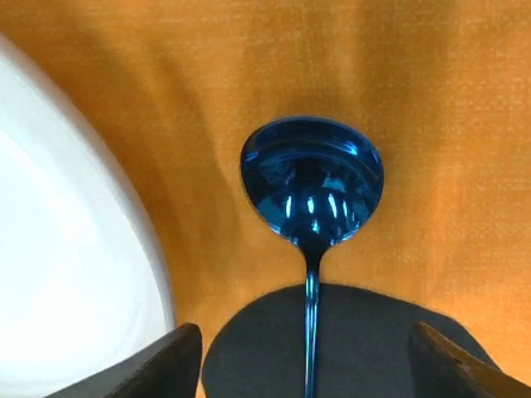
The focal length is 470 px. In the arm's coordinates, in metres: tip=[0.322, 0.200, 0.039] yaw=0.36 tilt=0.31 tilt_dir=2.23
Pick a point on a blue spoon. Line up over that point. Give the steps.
Blue spoon: at (310, 194)
Spot straight below the gripper: (308, 297)
Error right in the image ≈ 0.001 m
Error up in the image ≈ 0.046 m
Image right, in the arm's axes = (cos(yaw), sin(yaw)) = (cos(0.36), sin(0.36)) = (0.936, 0.352)
Image up, in the arm's axes = (-sin(yaw), cos(yaw)) = (-0.352, 0.936)
Move = error right * image right + error up * image up = 0.001 * (0.936, 0.352) + 0.046 * (-0.352, 0.936) = (-0.015, 0.043) m
Goal = tip + move = (0.322, 0.200) + (-0.015, 0.043) = (0.307, 0.243) m
Length of the move = sqrt((-0.015)^2 + 0.043^2) = 0.046 m
Lined up to begin with (within 0.02 m)? 0.046 >= 0.02, so no
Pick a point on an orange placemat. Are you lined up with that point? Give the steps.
Orange placemat: at (528, 121)
Spot straight below the gripper: (308, 297)
Error right in the image ≈ 0.058 m
Error up in the image ≈ 0.065 m
Image right, in the arm's axes = (cos(yaw), sin(yaw)) = (cos(0.36), sin(0.36)) = (0.936, 0.352)
Image up, in the arm's axes = (-sin(yaw), cos(yaw)) = (-0.352, 0.936)
Move = error right * image right + error up * image up = 0.058 * (0.936, 0.352) + 0.065 * (-0.352, 0.936) = (0.031, 0.081) m
Goal = tip + move = (0.322, 0.200) + (0.031, 0.081) = (0.353, 0.281) m
Length of the move = sqrt(0.031^2 + 0.081^2) = 0.087 m
Lined up (within 0.02 m)? 0.087 >= 0.02, so no
